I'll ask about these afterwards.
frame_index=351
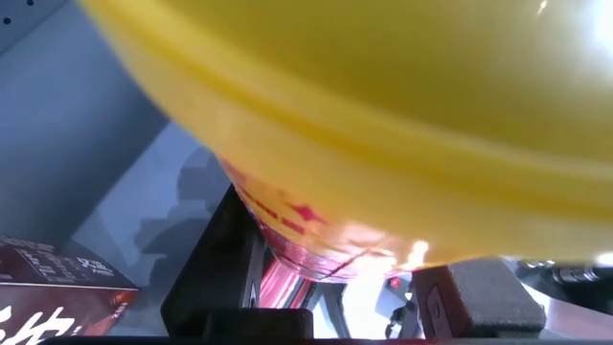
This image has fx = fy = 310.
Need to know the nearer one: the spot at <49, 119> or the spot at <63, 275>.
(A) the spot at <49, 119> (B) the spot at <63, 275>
(B) the spot at <63, 275>
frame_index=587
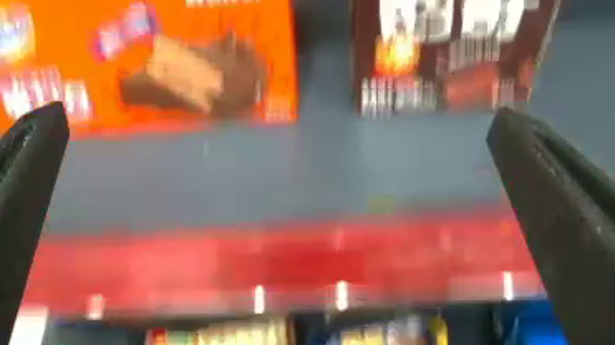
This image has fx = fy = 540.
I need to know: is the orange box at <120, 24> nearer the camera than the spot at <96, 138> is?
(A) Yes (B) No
(A) Yes
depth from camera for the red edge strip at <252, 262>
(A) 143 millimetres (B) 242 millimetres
(B) 242 millimetres
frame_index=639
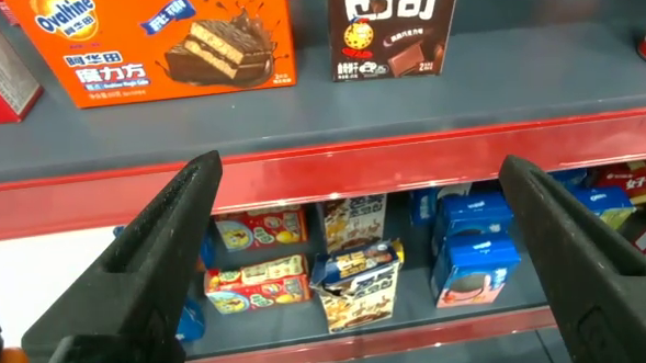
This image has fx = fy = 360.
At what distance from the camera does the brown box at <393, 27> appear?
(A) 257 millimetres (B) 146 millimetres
(A) 257 millimetres
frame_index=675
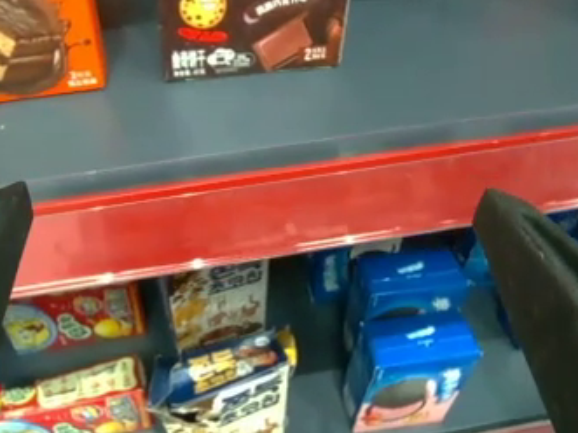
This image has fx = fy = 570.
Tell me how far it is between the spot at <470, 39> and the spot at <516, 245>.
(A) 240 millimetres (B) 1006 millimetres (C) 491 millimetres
(A) 240 millimetres
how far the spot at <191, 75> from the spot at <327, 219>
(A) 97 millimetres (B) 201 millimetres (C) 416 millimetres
(A) 97 millimetres
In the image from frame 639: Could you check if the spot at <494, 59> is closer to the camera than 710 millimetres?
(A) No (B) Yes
(B) Yes
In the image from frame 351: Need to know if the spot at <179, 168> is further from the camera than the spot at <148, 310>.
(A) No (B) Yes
(B) Yes
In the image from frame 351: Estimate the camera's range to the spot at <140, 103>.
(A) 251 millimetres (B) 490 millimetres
(A) 251 millimetres
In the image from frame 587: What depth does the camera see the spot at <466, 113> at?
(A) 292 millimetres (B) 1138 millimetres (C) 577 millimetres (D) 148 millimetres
(A) 292 millimetres
